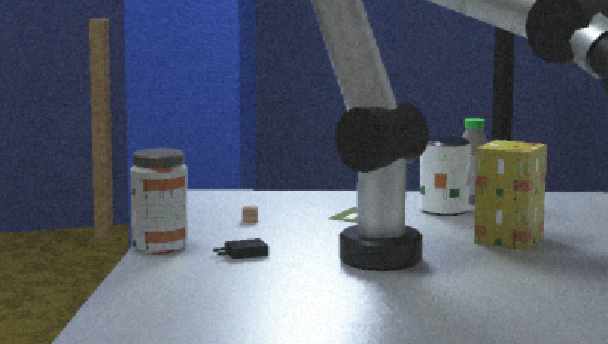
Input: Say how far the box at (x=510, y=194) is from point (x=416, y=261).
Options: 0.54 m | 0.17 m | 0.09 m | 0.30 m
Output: 0.17 m
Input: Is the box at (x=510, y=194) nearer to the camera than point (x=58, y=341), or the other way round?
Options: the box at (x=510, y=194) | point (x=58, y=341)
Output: point (x=58, y=341)
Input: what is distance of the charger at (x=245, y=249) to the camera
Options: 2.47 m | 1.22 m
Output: 1.22 m
